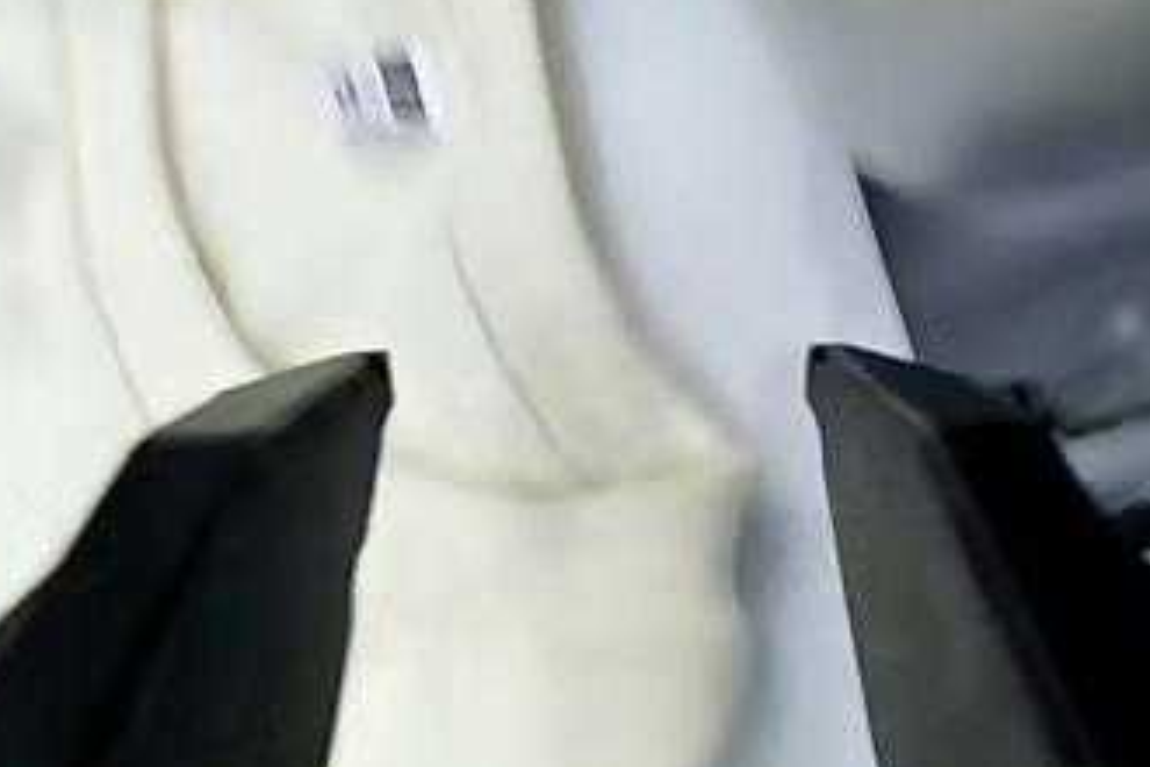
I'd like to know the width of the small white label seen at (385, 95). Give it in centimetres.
1.6
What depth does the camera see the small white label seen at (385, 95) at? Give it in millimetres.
161
